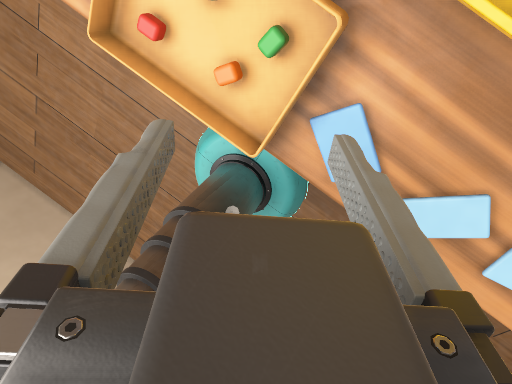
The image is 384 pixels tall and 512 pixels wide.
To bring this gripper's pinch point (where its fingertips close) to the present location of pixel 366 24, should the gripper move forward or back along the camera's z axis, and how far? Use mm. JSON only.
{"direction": "forward", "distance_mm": 150}

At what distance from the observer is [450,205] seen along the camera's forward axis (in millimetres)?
367

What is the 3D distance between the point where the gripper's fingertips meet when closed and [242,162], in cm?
69.9

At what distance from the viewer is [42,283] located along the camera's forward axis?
0.233 ft

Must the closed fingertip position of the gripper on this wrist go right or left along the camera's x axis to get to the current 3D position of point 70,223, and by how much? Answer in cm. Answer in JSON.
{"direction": "left", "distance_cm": 5.2}

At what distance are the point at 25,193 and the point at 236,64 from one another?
2.226 m

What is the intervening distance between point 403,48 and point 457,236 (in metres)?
0.227

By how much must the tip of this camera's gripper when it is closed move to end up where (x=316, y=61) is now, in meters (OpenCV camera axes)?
(0.060, -0.100, 0.142)

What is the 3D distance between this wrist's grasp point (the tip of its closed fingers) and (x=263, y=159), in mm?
687

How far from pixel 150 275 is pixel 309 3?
1.554 ft

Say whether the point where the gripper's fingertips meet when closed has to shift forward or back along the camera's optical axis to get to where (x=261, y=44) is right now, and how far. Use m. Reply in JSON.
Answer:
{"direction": "forward", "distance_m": 0.171}

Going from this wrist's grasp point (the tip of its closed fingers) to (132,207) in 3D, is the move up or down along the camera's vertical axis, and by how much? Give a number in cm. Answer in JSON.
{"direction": "down", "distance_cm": 3.1}

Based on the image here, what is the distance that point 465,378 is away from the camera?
55 millimetres

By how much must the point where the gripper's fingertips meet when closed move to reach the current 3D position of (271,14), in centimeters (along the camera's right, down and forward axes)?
(1.8, -16.2, 17.2)

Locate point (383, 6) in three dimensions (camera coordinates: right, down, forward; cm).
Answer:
(12.1, -17.6, 30.4)

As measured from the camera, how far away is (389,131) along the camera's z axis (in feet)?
1.179

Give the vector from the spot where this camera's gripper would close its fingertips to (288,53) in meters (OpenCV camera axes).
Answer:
(0.037, -0.127, 0.186)

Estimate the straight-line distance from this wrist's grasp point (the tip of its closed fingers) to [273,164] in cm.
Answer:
68.4

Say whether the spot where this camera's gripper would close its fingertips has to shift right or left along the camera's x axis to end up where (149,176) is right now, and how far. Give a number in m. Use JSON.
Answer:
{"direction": "left", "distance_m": 0.039}

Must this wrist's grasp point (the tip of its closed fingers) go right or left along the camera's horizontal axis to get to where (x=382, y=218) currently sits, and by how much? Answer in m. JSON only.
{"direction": "right", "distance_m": 0.044}
